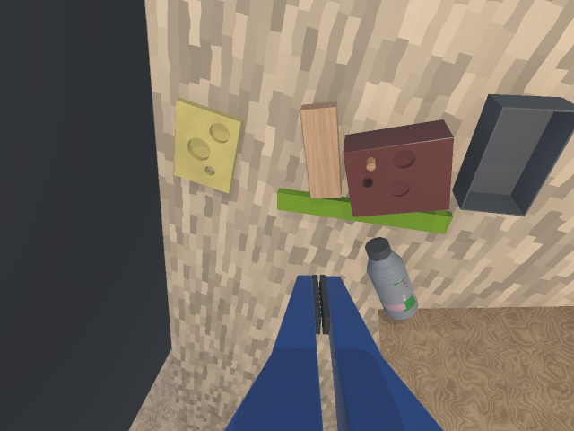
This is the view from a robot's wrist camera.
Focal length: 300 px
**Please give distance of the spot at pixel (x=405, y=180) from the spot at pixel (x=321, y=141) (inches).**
3.7 in.

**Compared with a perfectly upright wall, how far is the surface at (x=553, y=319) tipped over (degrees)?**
0°.

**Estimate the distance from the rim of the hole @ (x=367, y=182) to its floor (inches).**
0.7 in.

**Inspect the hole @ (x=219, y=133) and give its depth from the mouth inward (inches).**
0.3 in.

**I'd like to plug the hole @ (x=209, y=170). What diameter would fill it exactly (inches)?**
0.5 in.

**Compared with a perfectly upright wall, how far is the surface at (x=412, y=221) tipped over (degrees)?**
90°.

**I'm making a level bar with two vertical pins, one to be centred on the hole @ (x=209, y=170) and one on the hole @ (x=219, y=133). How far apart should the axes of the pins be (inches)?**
2.2 in.

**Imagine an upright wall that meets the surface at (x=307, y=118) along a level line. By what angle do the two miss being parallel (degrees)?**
90°.

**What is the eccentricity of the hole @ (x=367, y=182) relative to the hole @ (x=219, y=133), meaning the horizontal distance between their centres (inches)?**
6.8 in.

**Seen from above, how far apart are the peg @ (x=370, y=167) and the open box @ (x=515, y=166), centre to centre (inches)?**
5.1 in.

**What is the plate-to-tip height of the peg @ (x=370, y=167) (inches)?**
0.5 in.

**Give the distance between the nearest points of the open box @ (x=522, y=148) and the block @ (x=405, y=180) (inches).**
0.5 in.

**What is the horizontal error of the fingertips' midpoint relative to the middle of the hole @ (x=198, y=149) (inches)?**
7.0 in.

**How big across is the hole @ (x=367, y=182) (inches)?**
0.5 in.

